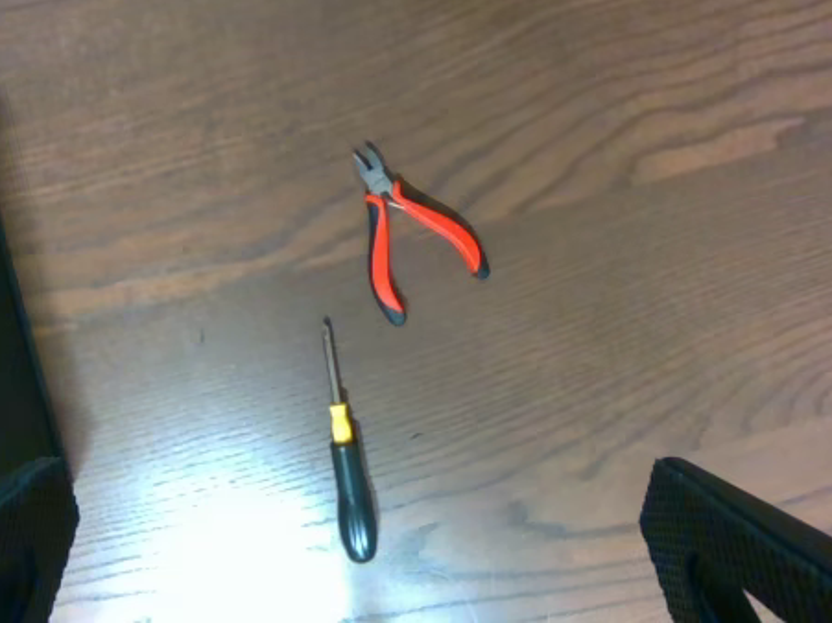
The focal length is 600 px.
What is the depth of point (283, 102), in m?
0.371
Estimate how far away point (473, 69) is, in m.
0.375
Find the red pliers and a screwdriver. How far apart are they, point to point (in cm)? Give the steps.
Red pliers: pixel (386, 187), depth: about 36.5 cm
Screwdriver: pixel (356, 505), depth: about 36.9 cm
Offset in the image plane: about 19.7 cm
Depth offset = 36.9 - 36.5 = 0.4 cm
Distance = sqrt(offset in the image plane^2 + depth offset^2) = sqrt(19.7^2 + 0.4^2) = 19.7 cm
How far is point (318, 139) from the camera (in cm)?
37.2
